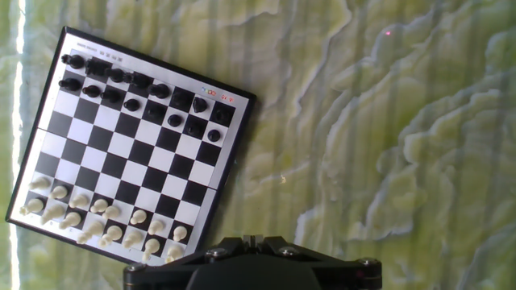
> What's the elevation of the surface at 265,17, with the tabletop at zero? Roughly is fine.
approx. 0.00m
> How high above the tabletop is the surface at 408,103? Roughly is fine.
approx. 0.00m
